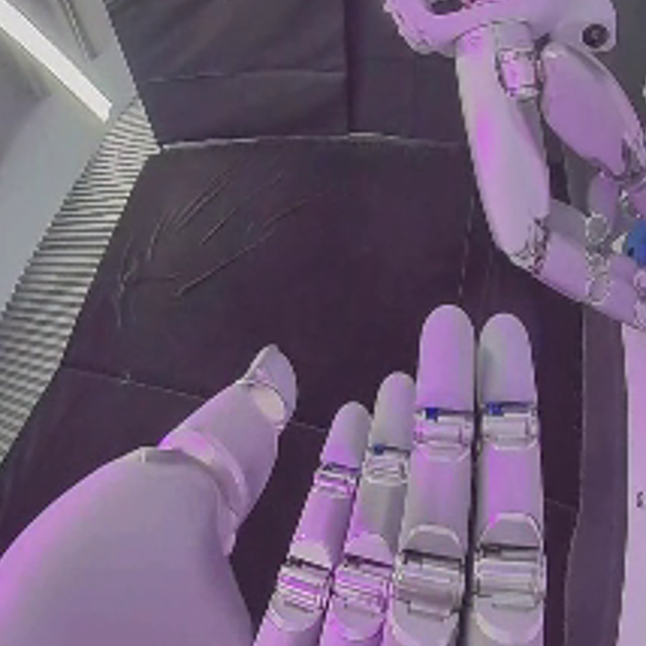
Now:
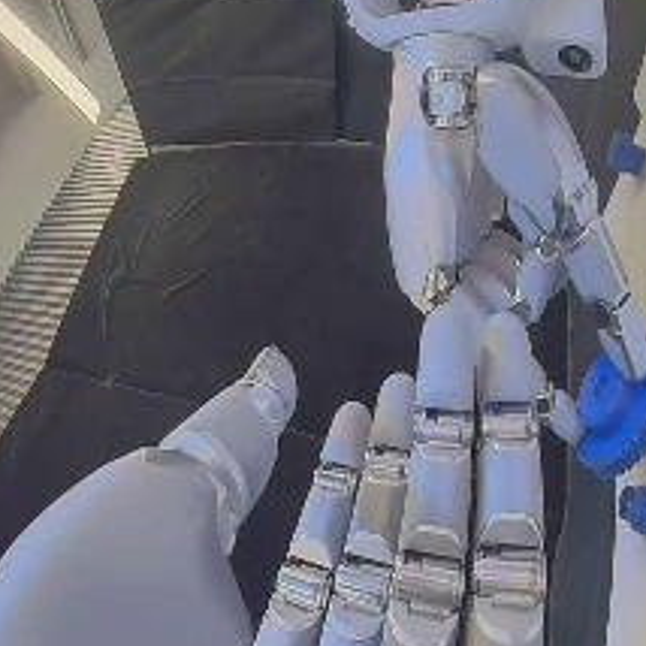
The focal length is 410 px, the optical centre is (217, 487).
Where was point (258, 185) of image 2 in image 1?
[269, 181]
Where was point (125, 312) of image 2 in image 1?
[139, 310]
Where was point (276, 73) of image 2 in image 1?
[285, 68]
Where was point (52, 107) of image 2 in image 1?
[62, 107]
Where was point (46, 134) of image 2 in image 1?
[57, 134]
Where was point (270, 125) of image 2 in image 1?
[280, 120]
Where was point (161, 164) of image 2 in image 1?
[173, 161]
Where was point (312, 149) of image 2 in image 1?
[323, 143]
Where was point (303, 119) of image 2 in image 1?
[313, 113]
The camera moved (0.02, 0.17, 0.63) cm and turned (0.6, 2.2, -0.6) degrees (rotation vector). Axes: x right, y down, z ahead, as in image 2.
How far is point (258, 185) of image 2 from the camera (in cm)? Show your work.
Match in image 1: (269, 181)
Lens distortion: too large to triangulate
Estimated depth ≈ 103.0 cm
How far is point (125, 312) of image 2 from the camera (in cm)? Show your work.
Match in image 1: (139, 310)
Lens distortion: too large to triangulate
Estimated depth ≈ 105.7 cm
